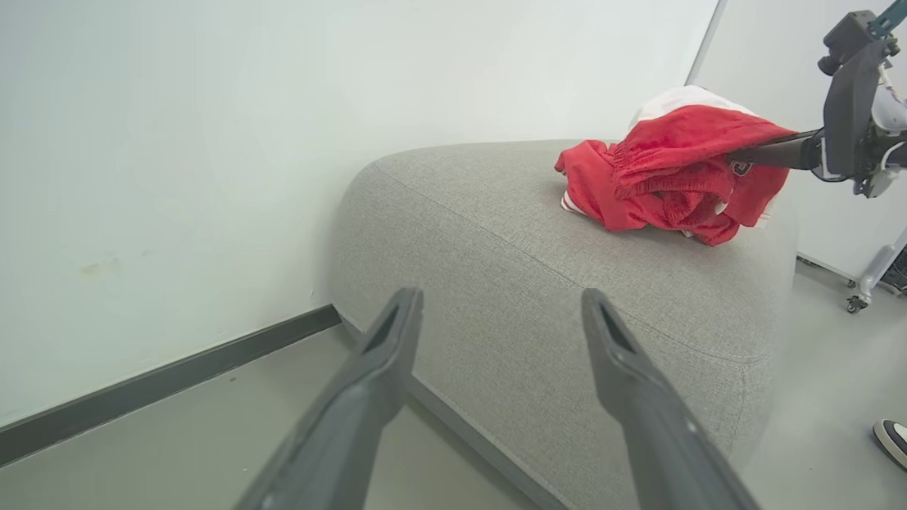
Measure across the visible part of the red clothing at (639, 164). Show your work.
Physical size ~ 23.1 cm
Edges: (561, 153), (781, 186)
Size in the image = sqrt((781 - 561)**2 + (186 - 153)**2) = 222 px
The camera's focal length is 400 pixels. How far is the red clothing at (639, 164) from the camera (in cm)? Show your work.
Distance from the camera = focal length * physical size / size in the image = 400 * 23.1 / 222 = 41.6 cm
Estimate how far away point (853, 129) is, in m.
0.286
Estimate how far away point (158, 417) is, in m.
0.495
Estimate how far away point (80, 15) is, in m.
0.299
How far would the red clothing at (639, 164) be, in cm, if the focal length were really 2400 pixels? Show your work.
Distance from the camera = focal length * physical size / size in the image = 2400 * 23.1 / 222 = 249.7 cm
